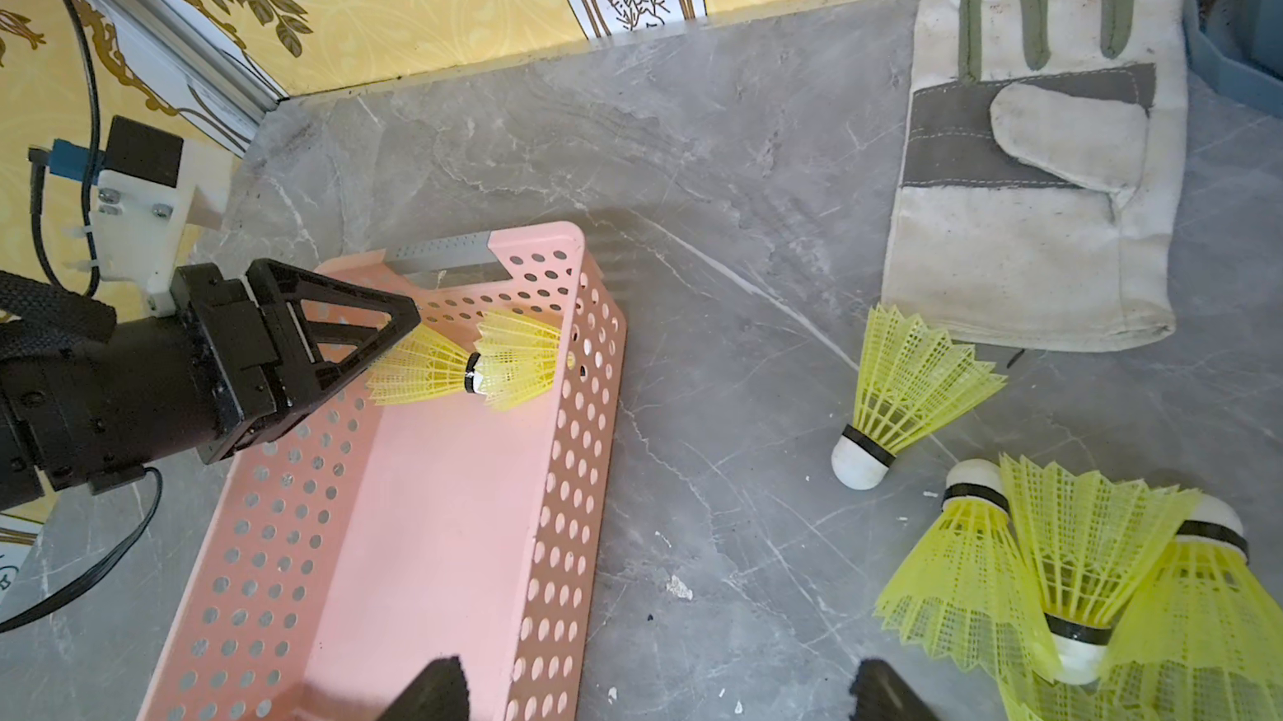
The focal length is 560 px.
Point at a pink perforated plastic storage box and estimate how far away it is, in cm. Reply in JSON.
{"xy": [400, 542], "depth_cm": 36.6}
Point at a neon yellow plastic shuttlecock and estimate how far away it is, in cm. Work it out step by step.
Location: (1098, 528)
Edges: (1062, 681), (1101, 474)
Size in pixels = sqrt((1101 - 1062)**2 + (681 - 474)**2) = 211 px
True size ~ 8.0 cm
Depth = focal length * true size / size in pixels = 560 * 8.0 / 211 = 21.2 cm
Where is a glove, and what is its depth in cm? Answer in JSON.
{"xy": [1048, 99], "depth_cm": 32.2}
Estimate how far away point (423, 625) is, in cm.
33.7
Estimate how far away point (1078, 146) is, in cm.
30.5
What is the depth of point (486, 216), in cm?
46.6
